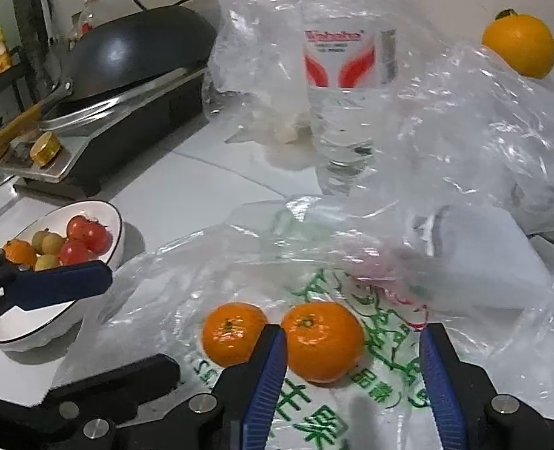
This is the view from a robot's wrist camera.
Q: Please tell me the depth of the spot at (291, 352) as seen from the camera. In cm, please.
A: 17.8 cm
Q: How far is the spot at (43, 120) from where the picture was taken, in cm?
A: 47.6 cm
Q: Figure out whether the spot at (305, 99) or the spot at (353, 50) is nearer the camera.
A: the spot at (353, 50)
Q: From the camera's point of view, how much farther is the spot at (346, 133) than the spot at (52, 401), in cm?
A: 16.6 cm
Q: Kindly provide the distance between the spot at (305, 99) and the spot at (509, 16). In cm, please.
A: 28.0 cm
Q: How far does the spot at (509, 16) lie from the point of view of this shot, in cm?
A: 33.6 cm
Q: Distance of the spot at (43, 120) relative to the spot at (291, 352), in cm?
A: 52.6 cm
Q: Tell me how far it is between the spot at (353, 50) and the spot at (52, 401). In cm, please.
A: 24.1 cm
